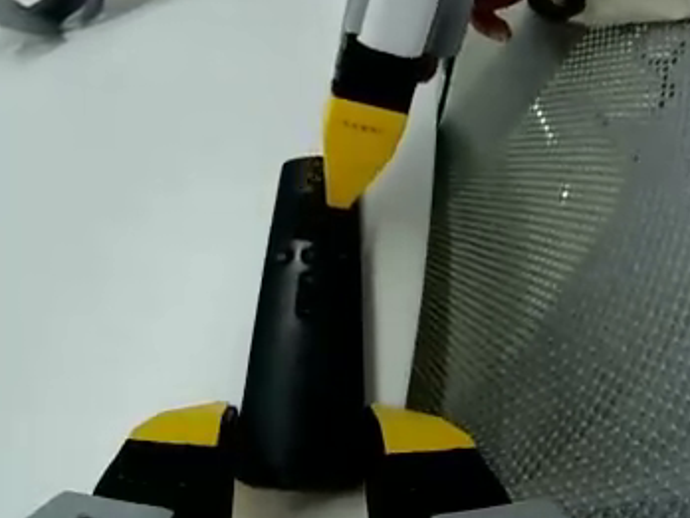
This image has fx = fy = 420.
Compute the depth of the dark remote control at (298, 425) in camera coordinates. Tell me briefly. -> Roughly 10.4 cm from the viewpoint.
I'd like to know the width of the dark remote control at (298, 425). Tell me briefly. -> 3.4 cm or so.
